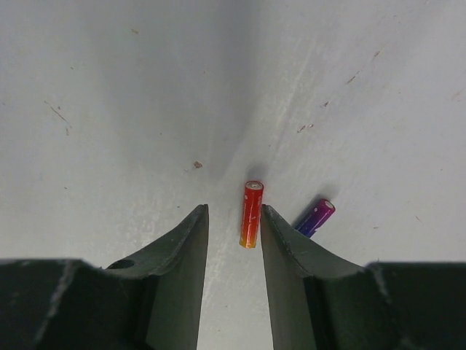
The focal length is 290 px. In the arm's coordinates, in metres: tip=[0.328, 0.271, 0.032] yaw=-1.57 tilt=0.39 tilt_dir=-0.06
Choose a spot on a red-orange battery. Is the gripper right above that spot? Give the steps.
Red-orange battery: at (253, 187)
Spot straight below the gripper: (233, 194)
Offset right in the image ≈ 0.010 m
Offset up in the image ≈ 0.007 m
Image right, in the arm's axes = (cos(yaw), sin(yaw)) = (cos(-1.57), sin(-1.57)) = (0.001, -1.000)
Image up, in the arm's axes = (-sin(yaw), cos(yaw)) = (1.000, 0.001)
Move = offset right × image right + offset up × image up = 0.010 × (0.001, -1.000) + 0.007 × (1.000, 0.001) = (0.007, -0.010) m
Target = tip + move = (0.328, 0.271) + (0.007, -0.010) = (0.335, 0.261) m
Length of the move = √(0.007² + (-0.010)²) = 0.012 m
Lined up (within 0.02 m)? 0.012 < 0.02, so yes
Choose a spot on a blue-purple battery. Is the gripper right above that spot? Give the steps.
Blue-purple battery: at (319, 214)
Spot straight below the gripper: (233, 194)
Offset right in the image ≈ 0.049 m
Offset up in the image ≈ -0.012 m
Image right, in the arm's axes = (cos(yaw), sin(yaw)) = (cos(-1.57), sin(-1.57)) = (0.001, -1.000)
Image up, in the arm's axes = (-sin(yaw), cos(yaw)) = (1.000, 0.001)
Move = offset right × image right + offset up × image up = 0.049 × (0.001, -1.000) + (-0.012) × (1.000, 0.001) = (-0.012, -0.049) m
Target = tip + move = (0.328, 0.271) + (-0.012, -0.049) = (0.316, 0.222) m
Length of the move = √((-0.012)² + (-0.049)²) = 0.050 m
Lined up (within 0.02 m)? 0.050 ≥ 0.02, so no
